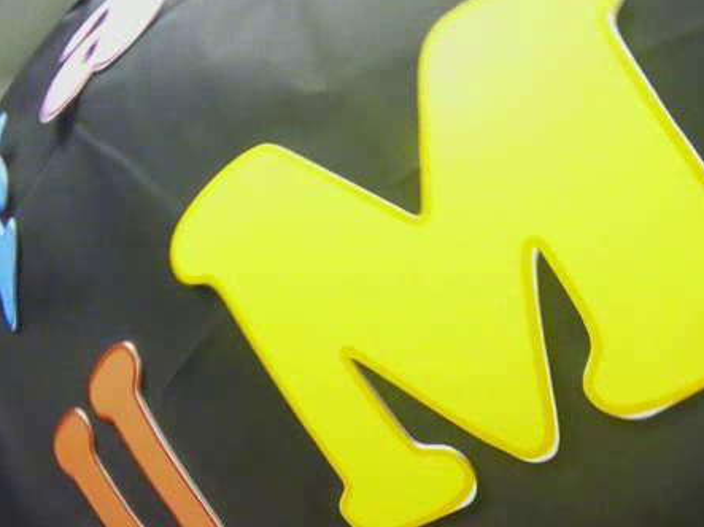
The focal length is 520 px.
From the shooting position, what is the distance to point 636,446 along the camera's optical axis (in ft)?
0.819

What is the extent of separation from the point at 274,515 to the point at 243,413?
0.332 feet

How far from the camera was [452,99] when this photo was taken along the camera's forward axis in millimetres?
294

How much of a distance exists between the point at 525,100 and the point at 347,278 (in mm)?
160

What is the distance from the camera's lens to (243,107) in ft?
1.249

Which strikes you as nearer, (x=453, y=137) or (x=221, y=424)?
(x=453, y=137)

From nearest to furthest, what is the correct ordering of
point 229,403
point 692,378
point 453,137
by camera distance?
point 692,378 < point 453,137 < point 229,403

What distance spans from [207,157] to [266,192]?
0.081 metres

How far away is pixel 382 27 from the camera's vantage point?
0.328m

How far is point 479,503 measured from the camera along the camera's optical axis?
298 mm

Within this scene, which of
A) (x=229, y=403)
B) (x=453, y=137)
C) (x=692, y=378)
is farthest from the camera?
(x=229, y=403)

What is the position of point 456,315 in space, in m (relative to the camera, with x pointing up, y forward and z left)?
(-0.034, 0.293, -0.062)

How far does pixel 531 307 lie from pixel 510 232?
0.163 feet

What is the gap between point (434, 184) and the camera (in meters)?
0.298

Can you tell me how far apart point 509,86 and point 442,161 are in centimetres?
6.3

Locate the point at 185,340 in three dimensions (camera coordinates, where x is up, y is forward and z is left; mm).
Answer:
(-58, 391, 139)

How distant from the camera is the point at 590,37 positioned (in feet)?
0.837

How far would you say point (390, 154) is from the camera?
12.39 inches

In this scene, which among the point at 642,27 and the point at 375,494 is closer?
the point at 642,27

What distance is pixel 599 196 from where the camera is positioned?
0.252m

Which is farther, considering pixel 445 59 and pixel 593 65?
pixel 445 59

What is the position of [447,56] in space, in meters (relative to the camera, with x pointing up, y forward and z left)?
(0.148, 0.298, -0.044)

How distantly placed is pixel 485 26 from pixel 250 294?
0.247m
